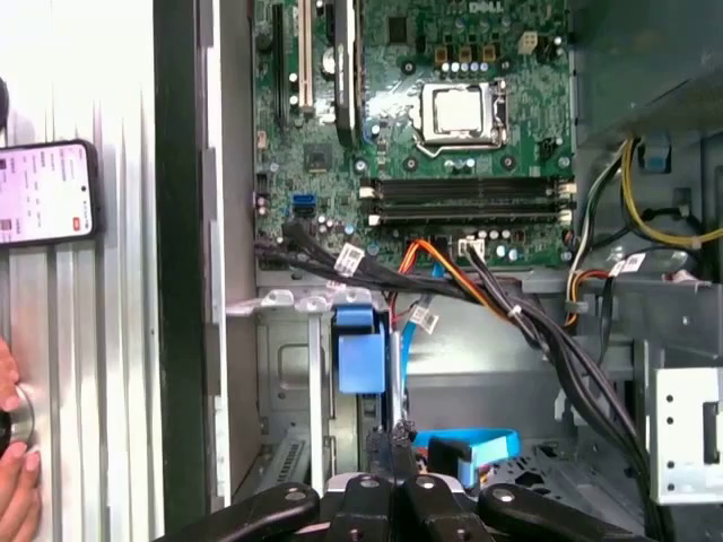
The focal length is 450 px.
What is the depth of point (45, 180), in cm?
35.1
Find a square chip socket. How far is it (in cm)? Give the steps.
Location: (455, 113)
Edge pixels: (411, 116), (506, 113)
Size in pixels = √((506 − 411)² + (116 − 113)²) = 95 px
Physical size ≈ 7.3 cm
Depth = focal length × physical size / size in pixels = 450 × 7.3 / 95 = 34.6 cm
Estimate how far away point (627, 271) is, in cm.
27.1
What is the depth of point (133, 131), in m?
0.363
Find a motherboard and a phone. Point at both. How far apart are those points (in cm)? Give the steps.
Motherboard: pixel (412, 117), depth ≈ 34.3 cm
Phone: pixel (49, 180), depth ≈ 35.1 cm
Difference in the image plane ≈ 29.1 cm
Depth difference = 35.1 − 34.3 = 0.8 cm
Total distance = √(difference in the image plane² + depth difference²) = √(29.1² + 0.8²) = 29.1 cm
